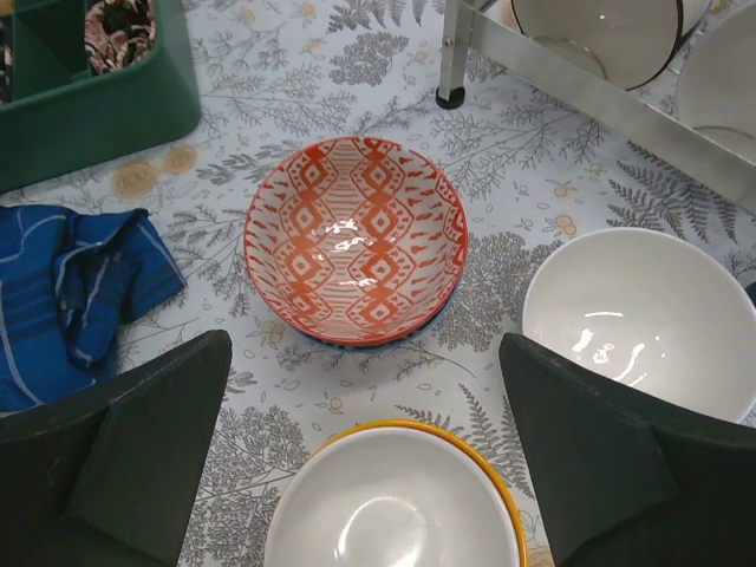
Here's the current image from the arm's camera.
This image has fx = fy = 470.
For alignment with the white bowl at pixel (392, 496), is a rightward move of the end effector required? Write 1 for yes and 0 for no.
1
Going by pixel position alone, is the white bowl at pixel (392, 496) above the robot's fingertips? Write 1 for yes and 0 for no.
0.
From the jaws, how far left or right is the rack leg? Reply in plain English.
Probably 5.7 centimeters right.
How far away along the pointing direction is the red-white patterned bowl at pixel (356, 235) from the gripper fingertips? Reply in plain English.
I'd say 13.0 centimeters.
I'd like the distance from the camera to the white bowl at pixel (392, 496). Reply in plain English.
About 26.3 centimeters.
